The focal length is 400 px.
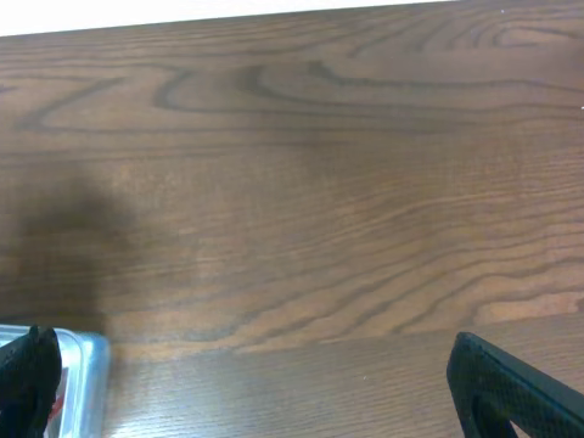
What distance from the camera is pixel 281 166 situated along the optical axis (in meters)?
0.397

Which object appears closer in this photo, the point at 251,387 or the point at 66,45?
the point at 251,387

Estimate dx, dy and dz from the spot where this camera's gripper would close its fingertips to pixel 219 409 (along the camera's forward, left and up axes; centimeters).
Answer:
(24.5, 5.4, -13.2)

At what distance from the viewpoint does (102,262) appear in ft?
1.164

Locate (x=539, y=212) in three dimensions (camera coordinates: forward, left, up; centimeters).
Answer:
(41.7, -24.5, 0.7)

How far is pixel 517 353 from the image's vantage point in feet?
1.250

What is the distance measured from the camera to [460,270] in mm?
393

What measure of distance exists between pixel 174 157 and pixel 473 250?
0.306 m

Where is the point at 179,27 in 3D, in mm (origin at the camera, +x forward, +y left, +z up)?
(417, 123, 209)

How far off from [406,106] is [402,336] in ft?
0.766

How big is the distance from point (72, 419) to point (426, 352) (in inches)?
12.05

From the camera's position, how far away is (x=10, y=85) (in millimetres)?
381

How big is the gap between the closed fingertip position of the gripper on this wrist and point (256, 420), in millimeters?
284

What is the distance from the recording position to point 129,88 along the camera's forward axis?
39.5cm

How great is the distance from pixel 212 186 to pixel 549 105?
36.9 centimetres

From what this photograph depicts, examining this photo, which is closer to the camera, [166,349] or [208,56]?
[166,349]

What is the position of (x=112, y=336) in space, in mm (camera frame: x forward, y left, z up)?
(342, 162, -106)

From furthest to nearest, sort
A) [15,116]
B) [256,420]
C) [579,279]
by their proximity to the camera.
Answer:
[579,279]
[15,116]
[256,420]

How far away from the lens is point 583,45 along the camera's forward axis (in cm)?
46.9

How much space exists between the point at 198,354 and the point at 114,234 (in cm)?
13.8

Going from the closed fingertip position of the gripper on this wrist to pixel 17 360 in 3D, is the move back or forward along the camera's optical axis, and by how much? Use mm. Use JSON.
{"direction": "back", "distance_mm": 20}

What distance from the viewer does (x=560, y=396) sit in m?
0.069

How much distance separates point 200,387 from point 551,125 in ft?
1.452

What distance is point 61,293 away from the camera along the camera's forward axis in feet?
1.129

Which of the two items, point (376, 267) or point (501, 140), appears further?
point (501, 140)

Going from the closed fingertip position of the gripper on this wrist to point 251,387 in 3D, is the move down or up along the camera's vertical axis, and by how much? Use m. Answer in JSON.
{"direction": "down", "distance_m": 0.114}

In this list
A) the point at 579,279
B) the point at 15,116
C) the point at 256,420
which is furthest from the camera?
the point at 579,279
